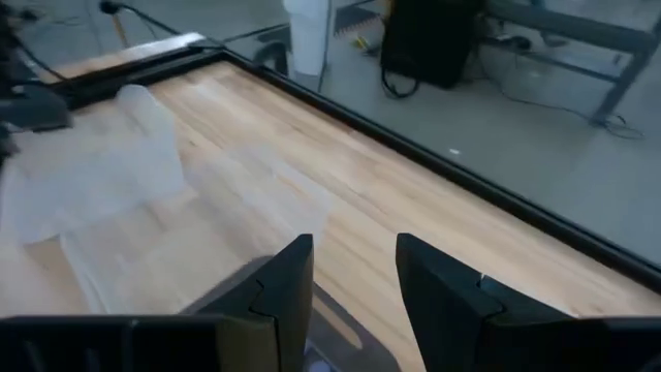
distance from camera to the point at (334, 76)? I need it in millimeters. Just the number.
2662

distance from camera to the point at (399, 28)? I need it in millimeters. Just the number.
2340

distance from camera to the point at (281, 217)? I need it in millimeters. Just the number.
406

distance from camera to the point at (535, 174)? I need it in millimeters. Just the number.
1854

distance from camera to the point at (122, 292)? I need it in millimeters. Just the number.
323

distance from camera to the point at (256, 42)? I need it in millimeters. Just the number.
3087

